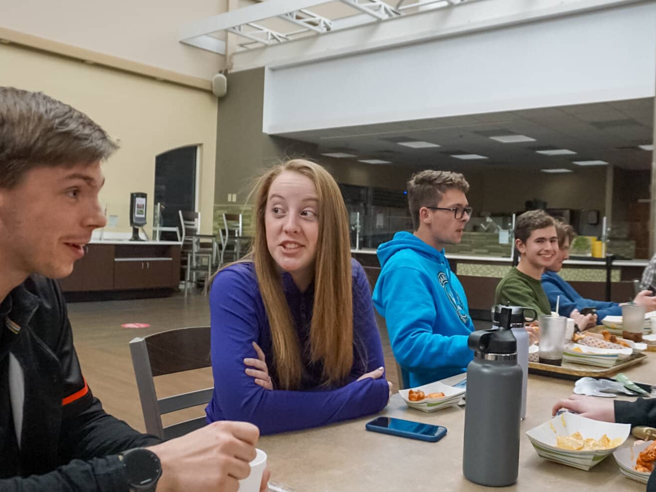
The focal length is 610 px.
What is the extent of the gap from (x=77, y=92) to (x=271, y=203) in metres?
9.64

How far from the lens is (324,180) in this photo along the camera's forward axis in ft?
5.44

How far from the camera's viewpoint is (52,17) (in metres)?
9.86

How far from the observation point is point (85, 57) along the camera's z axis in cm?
1010

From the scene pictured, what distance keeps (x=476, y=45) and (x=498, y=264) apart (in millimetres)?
3173

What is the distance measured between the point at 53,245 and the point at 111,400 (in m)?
3.08

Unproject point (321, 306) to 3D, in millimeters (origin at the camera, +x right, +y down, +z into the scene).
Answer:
(-17, 156, 1595)

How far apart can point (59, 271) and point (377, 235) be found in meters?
10.1

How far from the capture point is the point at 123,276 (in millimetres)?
9227

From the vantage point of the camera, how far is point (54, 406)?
46.5 inches

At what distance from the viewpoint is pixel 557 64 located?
26.0 ft

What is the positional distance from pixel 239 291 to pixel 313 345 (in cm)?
24

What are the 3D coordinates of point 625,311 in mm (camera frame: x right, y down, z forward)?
(1204, 266, 2407)

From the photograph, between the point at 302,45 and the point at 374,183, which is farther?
the point at 374,183

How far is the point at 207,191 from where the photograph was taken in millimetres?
12317

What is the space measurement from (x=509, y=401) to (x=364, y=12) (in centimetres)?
938

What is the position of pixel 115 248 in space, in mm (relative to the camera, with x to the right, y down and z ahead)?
(-3063, 39, 9091)

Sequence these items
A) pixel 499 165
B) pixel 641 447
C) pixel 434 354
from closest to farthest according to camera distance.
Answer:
pixel 641 447
pixel 434 354
pixel 499 165

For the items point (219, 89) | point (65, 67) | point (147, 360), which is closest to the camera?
point (147, 360)

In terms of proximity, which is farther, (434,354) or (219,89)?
(219,89)

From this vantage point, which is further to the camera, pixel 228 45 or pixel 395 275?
pixel 228 45

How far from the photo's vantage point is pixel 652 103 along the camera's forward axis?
733 cm

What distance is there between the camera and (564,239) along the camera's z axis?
3.90 m
